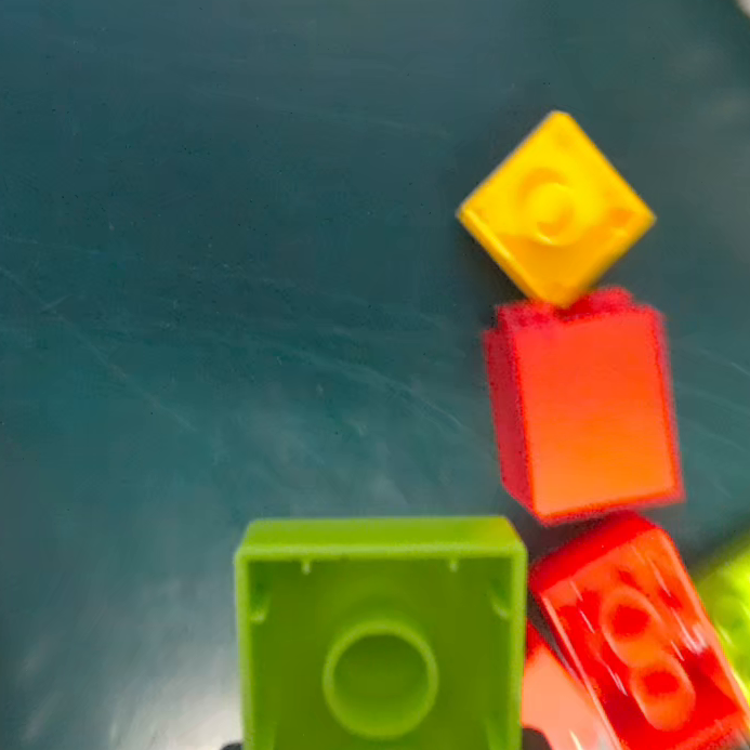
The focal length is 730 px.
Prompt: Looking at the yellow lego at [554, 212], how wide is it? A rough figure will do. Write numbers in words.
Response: Thirty-four millimetres.

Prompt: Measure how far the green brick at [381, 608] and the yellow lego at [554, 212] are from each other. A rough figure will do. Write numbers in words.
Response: One hundred twenty millimetres.

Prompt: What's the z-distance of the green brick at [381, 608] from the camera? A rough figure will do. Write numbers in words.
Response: Seventy-five millimetres.

